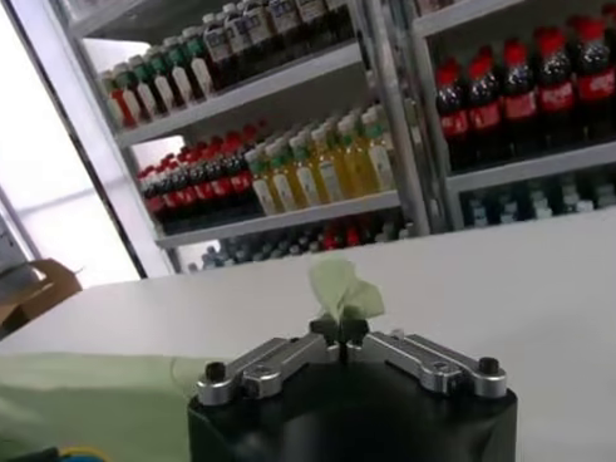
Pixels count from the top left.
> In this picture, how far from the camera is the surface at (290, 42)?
1049 mm
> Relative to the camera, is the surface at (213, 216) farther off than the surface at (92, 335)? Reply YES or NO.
YES
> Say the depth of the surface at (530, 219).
987 mm
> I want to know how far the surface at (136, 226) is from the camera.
2435 mm
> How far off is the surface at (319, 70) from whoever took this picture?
1012 mm
